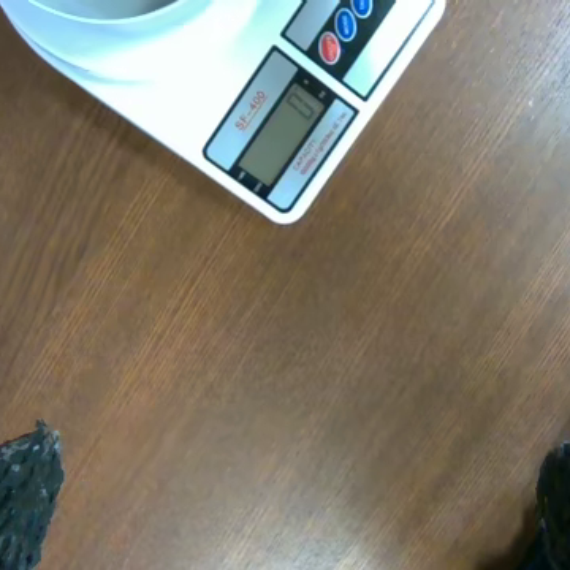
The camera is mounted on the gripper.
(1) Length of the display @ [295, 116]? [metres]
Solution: 0.052 m.
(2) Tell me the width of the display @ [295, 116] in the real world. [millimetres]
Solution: My estimate is 21 mm.
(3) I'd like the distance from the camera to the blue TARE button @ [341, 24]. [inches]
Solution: About 10.5 in.
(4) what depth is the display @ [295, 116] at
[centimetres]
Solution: Its depth is about 27.1 cm.
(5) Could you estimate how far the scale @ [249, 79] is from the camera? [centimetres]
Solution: About 26.5 cm from the camera.
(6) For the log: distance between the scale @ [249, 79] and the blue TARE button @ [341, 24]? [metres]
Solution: About 0.056 m, straight-line.
